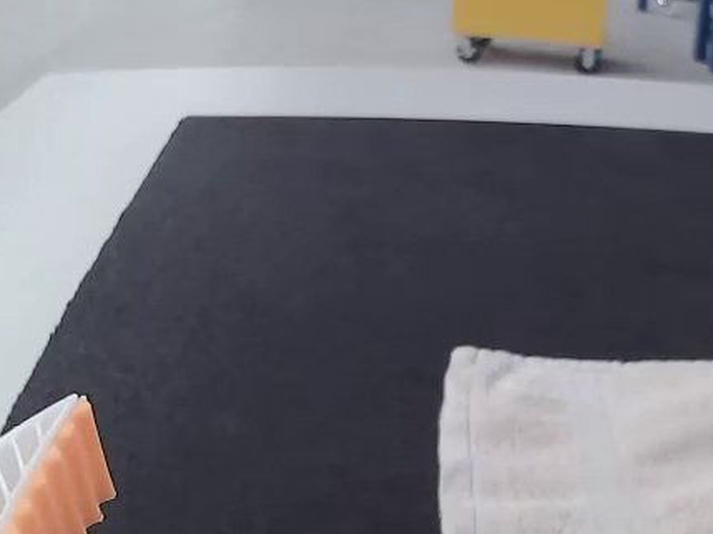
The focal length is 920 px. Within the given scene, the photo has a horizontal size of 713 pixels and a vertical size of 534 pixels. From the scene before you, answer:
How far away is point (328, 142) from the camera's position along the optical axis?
0.814 metres

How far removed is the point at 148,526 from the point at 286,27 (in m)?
3.630

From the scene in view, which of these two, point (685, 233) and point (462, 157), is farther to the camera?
point (462, 157)

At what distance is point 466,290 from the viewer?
0.570 meters

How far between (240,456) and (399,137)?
0.457 metres

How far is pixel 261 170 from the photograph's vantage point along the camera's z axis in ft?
2.473

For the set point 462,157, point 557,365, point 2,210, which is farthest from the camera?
point 462,157

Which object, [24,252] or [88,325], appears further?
[24,252]

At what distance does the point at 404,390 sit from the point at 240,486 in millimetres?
111

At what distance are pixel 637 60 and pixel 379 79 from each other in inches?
112.18

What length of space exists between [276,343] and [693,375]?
0.235 metres

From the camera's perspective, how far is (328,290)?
1.871 ft

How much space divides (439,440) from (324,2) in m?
4.040

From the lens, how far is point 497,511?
1.281 ft

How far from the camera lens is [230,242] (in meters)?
0.633

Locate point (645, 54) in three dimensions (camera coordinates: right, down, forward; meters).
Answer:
(1.205, -0.907, 3.643)

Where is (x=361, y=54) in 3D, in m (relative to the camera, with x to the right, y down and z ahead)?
(0.009, -0.814, 3.443)

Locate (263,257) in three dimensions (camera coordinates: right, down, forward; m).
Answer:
(-0.063, -0.007, 0.613)

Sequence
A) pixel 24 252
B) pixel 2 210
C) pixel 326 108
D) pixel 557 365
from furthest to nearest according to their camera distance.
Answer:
pixel 326 108 > pixel 2 210 > pixel 24 252 > pixel 557 365

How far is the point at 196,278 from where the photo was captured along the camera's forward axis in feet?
1.919

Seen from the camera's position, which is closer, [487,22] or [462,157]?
[462,157]

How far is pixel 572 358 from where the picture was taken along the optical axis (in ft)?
1.642

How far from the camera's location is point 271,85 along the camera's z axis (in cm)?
98.0
